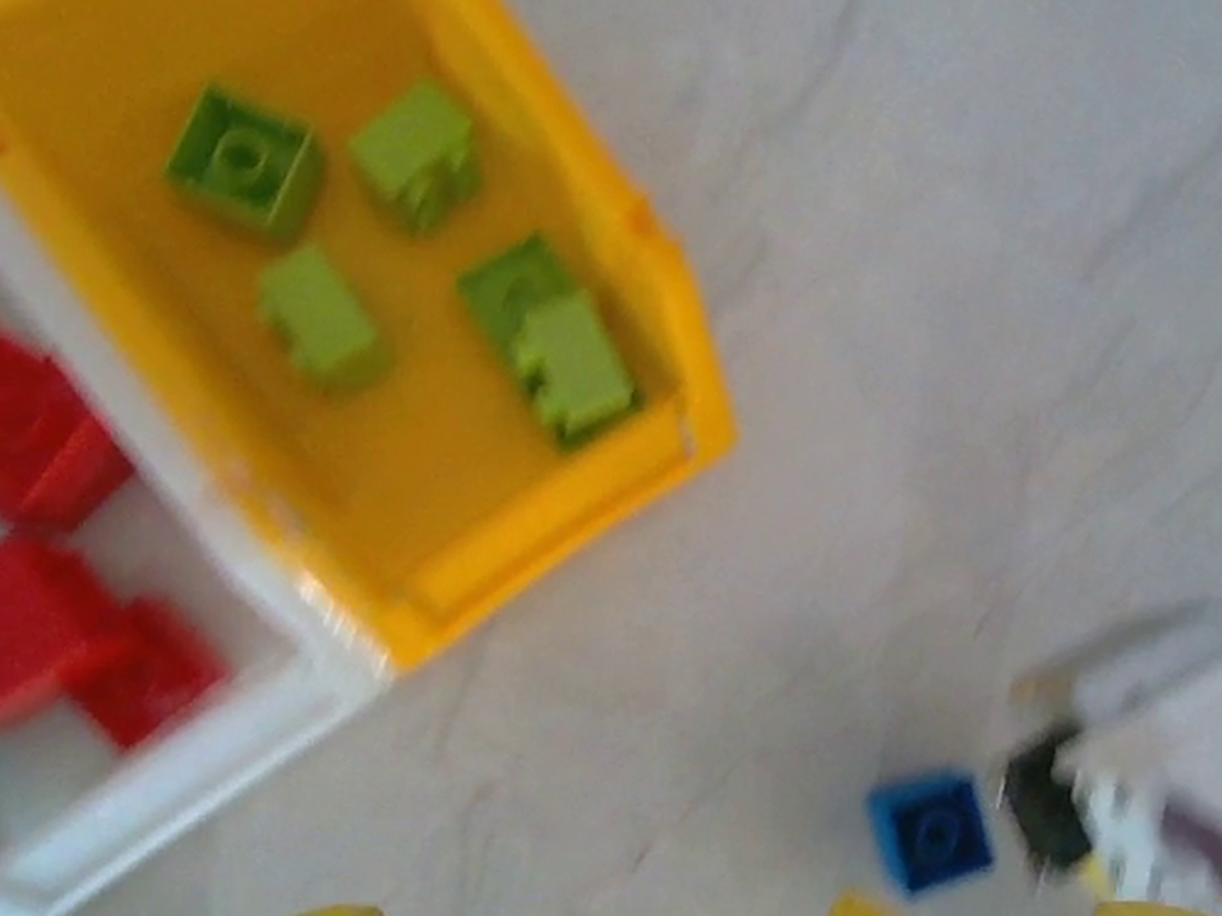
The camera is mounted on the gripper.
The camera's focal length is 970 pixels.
**Question:** Between the lime green brick seen at (334, 341) and the blue lego seen at (931, 833), which is at greater depth?
**Answer:** the blue lego

**Question:** I'd like to know the width of the lime green brick seen at (334, 341).
**Answer:** 2.4cm

**Question:** From this photo, how wide is the blue lego seen at (931, 833)?
**Answer:** 3.5cm

